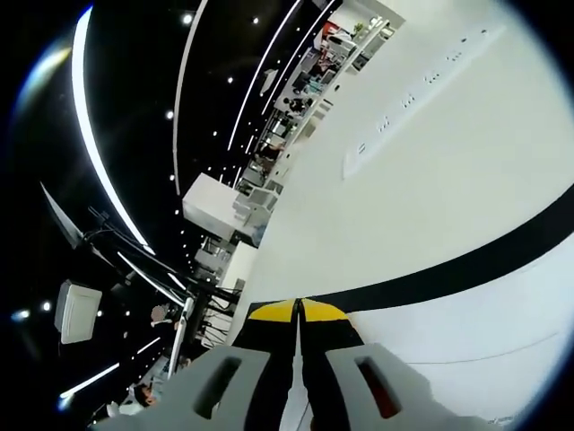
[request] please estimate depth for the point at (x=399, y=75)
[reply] The camera is 7 in from the point at (x=399, y=75).
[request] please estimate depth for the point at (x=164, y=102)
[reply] The camera is 77 in from the point at (x=164, y=102).
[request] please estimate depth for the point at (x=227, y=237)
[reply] The camera is 175 in from the point at (x=227, y=237).
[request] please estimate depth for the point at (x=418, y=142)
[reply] The camera is 4 in from the point at (x=418, y=142).
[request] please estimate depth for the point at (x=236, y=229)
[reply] The camera is 163 in from the point at (x=236, y=229).
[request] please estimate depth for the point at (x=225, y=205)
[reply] The camera is 170 in from the point at (x=225, y=205).
